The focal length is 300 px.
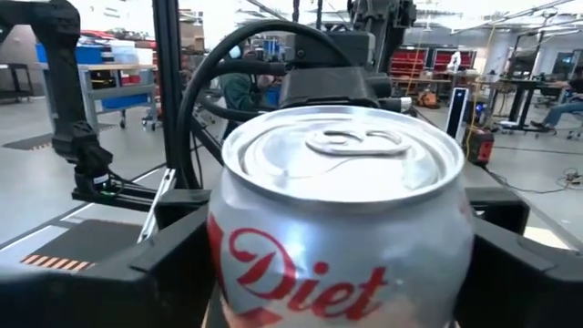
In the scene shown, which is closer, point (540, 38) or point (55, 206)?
point (55, 206)

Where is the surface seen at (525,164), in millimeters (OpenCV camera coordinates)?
(2911, 25, 3610)

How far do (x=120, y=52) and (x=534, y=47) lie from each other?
19.052ft

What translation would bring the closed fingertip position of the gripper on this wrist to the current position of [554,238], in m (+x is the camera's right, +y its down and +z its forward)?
(0.512, 0.132, 0.468)

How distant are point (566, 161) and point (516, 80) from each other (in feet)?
4.848

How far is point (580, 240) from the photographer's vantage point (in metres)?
2.210

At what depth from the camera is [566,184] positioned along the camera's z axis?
3135mm

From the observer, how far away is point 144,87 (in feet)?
12.795

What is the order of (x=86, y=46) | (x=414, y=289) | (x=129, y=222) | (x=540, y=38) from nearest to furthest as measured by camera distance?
(x=414, y=289), (x=129, y=222), (x=86, y=46), (x=540, y=38)

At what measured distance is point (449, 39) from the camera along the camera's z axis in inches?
175.49

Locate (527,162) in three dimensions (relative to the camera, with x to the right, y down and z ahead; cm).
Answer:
(297.5, 0.2, 364.7)

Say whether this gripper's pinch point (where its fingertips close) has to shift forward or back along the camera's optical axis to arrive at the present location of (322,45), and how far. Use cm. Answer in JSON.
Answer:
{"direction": "forward", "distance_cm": 8.2}

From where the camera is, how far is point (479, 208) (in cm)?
11.8

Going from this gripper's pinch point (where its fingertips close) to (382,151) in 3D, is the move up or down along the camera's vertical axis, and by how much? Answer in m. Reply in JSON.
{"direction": "up", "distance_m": 0.021}

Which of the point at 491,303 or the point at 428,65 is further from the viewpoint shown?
the point at 428,65

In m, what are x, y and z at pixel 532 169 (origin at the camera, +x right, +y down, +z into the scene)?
(2.888, 0.078, 3.473)

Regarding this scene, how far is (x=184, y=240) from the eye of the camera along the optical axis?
7.1cm

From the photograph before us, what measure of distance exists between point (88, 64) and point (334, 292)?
4.154 m

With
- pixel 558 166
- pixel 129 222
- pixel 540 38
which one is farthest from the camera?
pixel 540 38

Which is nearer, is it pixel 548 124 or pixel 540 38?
pixel 540 38

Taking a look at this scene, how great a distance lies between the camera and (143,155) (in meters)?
3.542

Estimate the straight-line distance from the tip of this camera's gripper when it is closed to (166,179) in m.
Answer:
0.540

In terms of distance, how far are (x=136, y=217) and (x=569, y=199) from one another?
3.947m

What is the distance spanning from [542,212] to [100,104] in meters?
4.875

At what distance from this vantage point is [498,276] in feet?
0.222

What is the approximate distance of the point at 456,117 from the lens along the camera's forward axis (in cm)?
365.6

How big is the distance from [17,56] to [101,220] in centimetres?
433.6
